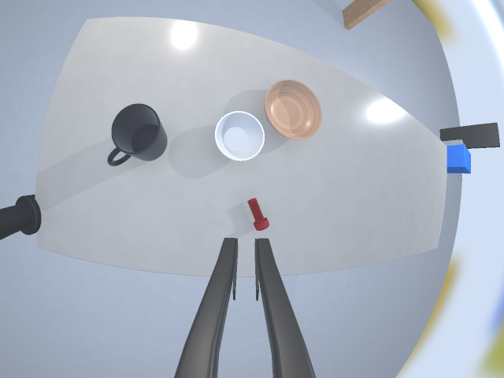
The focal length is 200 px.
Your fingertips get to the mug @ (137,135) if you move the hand 0.217 metres left, 0.021 metres up and 0.267 metres forward.
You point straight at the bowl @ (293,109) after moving 0.104 metres right and 0.047 metres up.
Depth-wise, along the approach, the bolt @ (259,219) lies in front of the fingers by 0.246 metres.
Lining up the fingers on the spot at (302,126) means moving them 0.126 metres right and 0.011 metres up.
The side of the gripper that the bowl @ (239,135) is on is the left.
